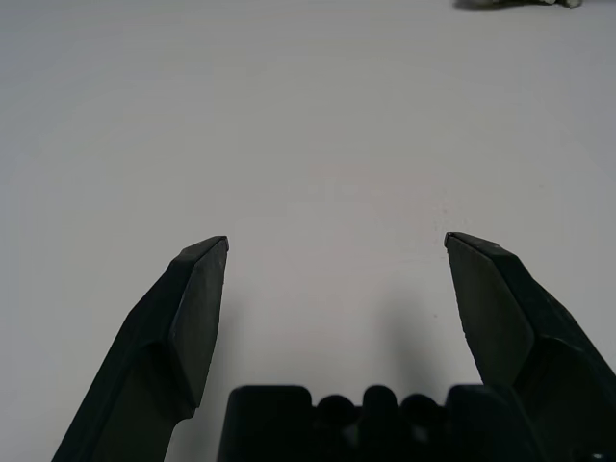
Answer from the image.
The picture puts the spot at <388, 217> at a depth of 21.5 cm.
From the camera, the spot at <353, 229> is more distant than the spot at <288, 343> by 4.4 cm.
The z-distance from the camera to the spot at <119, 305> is 18.1 cm.
